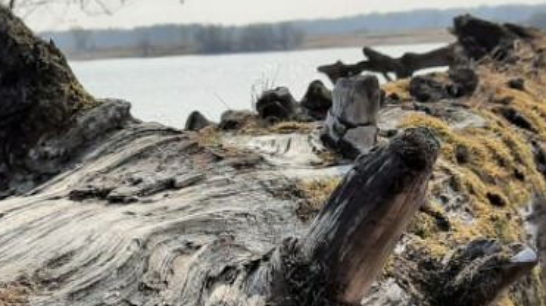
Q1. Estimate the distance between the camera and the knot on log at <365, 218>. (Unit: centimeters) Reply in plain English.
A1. Maybe 82.4 centimetres.

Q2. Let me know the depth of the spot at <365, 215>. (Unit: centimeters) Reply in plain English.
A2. Approximately 82.3 centimetres.

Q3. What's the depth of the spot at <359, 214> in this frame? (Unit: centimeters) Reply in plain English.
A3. The camera is 82.5 centimetres from the spot at <359, 214>.

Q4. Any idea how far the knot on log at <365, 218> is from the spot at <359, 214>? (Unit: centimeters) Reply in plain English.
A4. Just about 0.5 centimetres.

